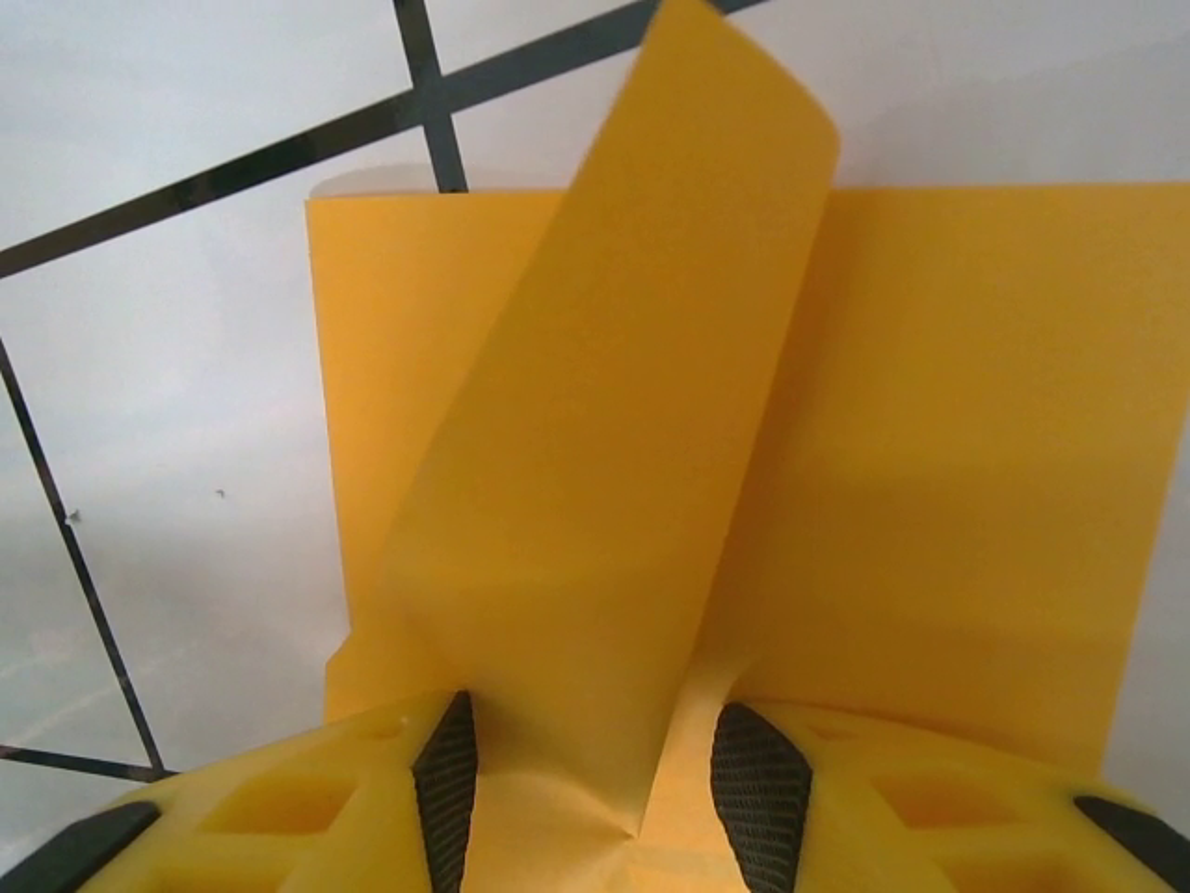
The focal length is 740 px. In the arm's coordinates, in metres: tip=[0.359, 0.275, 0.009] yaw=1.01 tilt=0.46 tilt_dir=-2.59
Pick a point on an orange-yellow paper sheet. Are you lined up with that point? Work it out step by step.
Orange-yellow paper sheet: pixel (555, 404)
Going straight down, the gripper lands at: (610, 725)
Offset right in the picture ≈ -0.004 m
Offset up in the picture ≈ 0.041 m
Picture right, in the arm's axes = (cos(yaw), sin(yaw)) = (cos(1.01), sin(1.01)) = (0.532, 0.847)
Picture up, in the arm's axes = (-sin(yaw), cos(yaw)) = (-0.847, 0.532)
Move = offset right · picture right + offset up · picture up = -0.004 · (0.532, 0.847) + 0.041 · (-0.847, 0.532) = (-0.037, 0.018) m
Goal = tip + move = (0.359, 0.275) + (-0.037, 0.018) = (0.322, 0.293) m
Length of the move = √((-0.037)² + 0.018²) = 0.041 m
Lined up (within 0.02 m)? 0.041 ≥ 0.02, so no
